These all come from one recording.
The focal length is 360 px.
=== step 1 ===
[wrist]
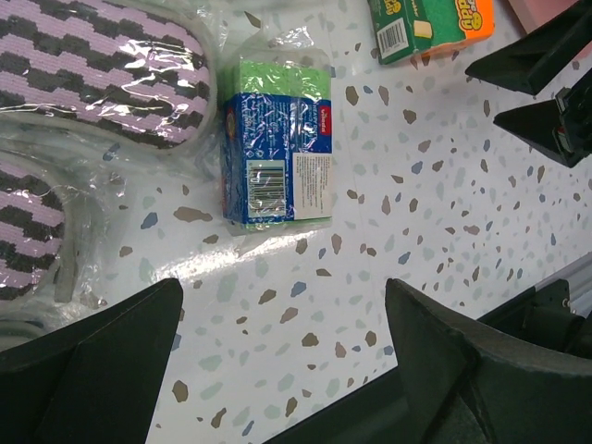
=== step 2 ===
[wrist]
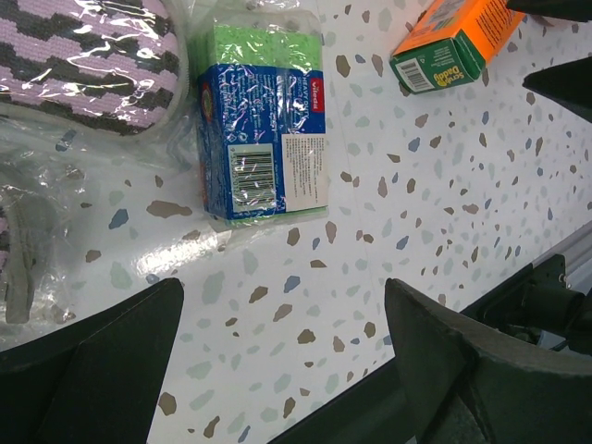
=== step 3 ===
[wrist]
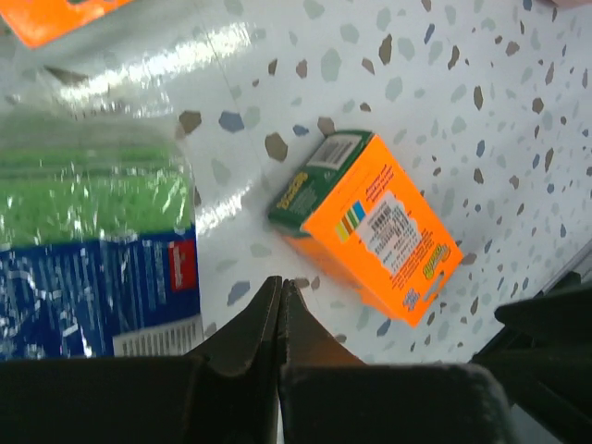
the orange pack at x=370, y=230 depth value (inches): 8.6
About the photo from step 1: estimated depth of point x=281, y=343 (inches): 13.7
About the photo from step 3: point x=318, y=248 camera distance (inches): 8.4
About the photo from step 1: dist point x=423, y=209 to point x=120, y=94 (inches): 12.8
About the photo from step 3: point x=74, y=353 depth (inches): 5.3
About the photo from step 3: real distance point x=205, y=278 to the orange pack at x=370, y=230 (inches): 4.2
